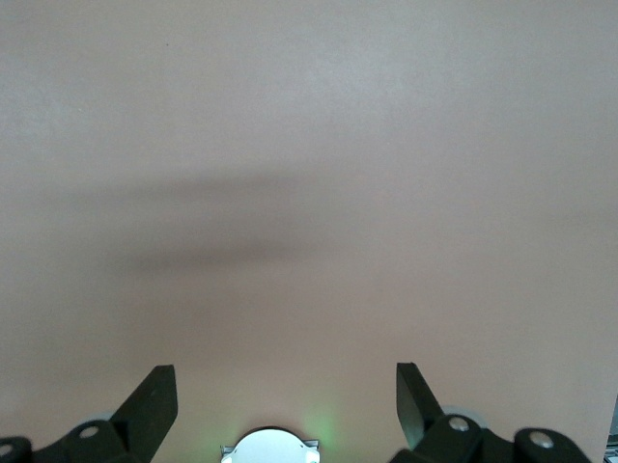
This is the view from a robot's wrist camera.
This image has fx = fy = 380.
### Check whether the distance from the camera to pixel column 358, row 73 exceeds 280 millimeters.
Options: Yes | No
Yes

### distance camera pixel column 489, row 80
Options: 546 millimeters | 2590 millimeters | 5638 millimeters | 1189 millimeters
546 millimeters

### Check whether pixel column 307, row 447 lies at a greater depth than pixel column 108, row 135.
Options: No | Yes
Yes

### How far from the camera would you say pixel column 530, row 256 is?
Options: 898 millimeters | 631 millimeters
631 millimeters

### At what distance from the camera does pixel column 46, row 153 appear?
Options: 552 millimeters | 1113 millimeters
552 millimeters

